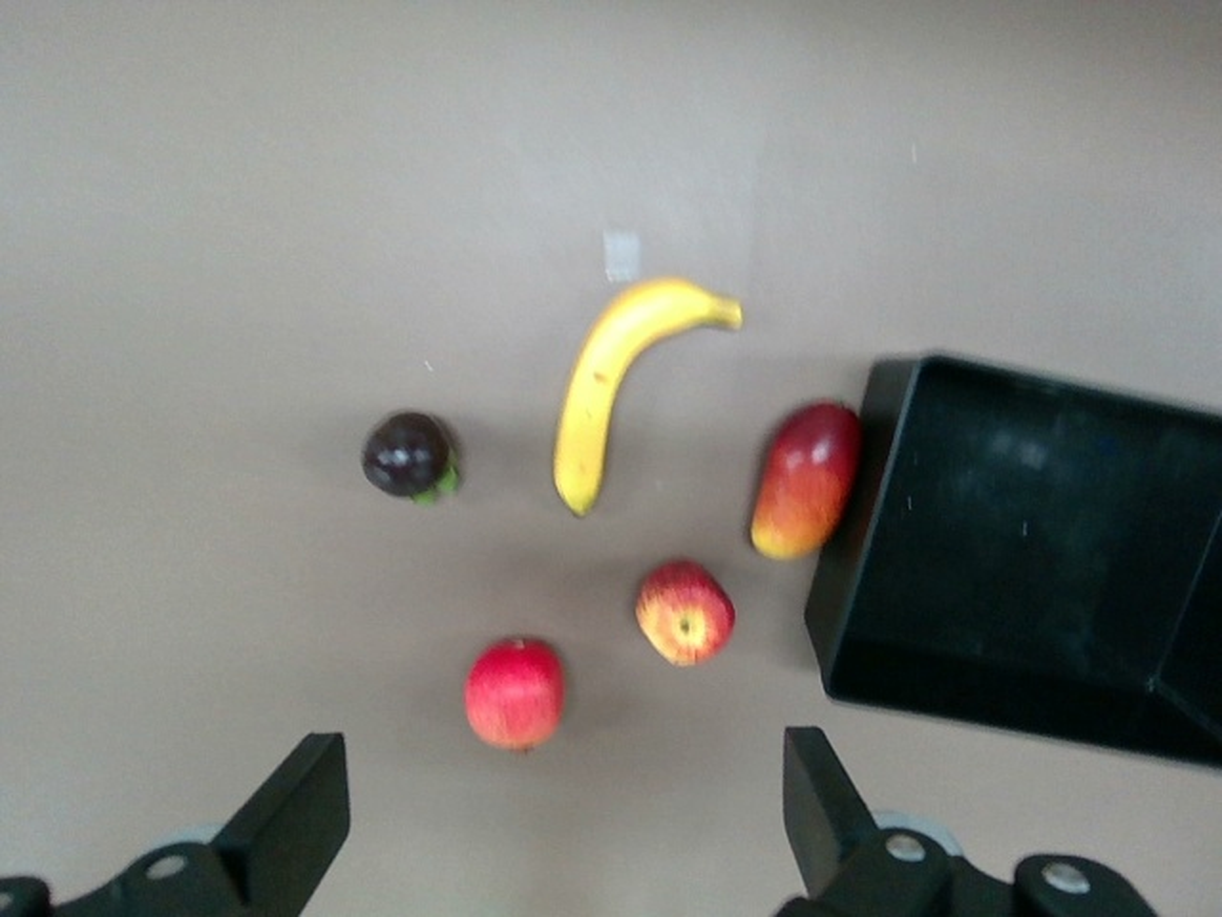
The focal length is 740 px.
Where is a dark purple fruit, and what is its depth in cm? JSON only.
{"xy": [405, 459], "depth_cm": 50.4}
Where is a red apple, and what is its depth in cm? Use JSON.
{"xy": [516, 682], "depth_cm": 53.5}
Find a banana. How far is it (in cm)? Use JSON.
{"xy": [663, 306], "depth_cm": 49.6}
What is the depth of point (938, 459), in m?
0.563
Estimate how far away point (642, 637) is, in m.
0.596
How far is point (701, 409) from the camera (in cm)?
55.4
